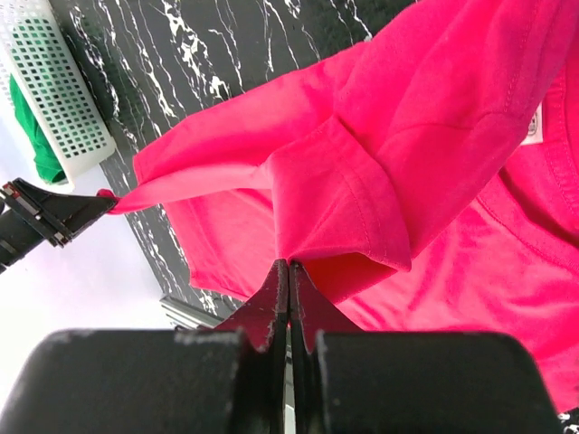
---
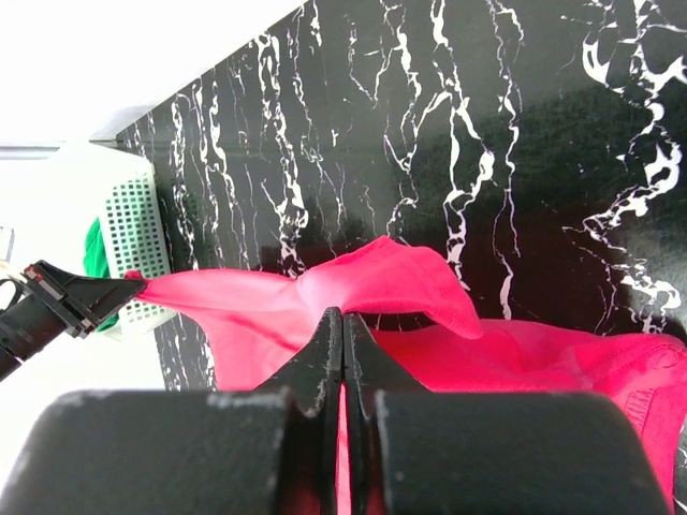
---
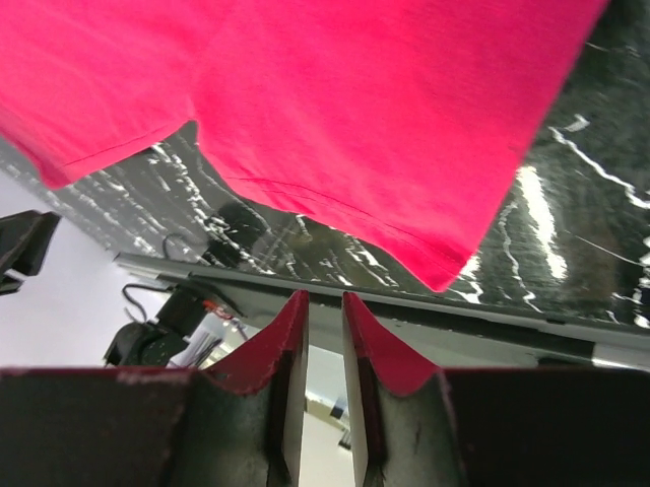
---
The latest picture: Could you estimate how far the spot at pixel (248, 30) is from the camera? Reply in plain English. Seen from the camera, the spot at pixel (248, 30) lies at a depth of 153 mm.
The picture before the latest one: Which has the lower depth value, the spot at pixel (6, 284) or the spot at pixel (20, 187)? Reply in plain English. Of the spot at pixel (6, 284) and the spot at pixel (20, 187), the lower depth value goes to the spot at pixel (6, 284).
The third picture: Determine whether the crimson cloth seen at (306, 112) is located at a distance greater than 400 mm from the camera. No
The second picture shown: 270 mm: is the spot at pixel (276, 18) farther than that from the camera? Yes
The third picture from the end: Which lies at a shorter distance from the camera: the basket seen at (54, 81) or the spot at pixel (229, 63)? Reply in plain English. Weighing the basket seen at (54, 81) against the spot at pixel (229, 63) for camera distance, the nearer is the spot at pixel (229, 63).
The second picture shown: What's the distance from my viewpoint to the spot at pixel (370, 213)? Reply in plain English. In camera coordinates, the spot at pixel (370, 213) has a depth of 393 mm.
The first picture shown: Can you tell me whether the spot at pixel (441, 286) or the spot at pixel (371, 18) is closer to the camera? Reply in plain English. For the spot at pixel (441, 286) versus the spot at pixel (371, 18), closer to the camera is the spot at pixel (371, 18).
